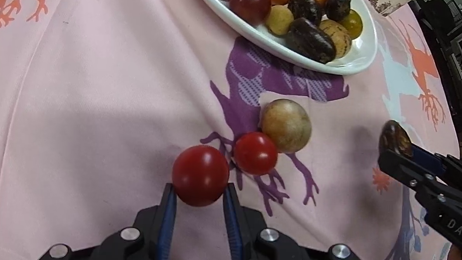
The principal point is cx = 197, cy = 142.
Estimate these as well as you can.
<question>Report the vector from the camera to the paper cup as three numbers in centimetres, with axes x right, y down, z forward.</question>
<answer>(31.2, -21.2, 26.4)</answer>
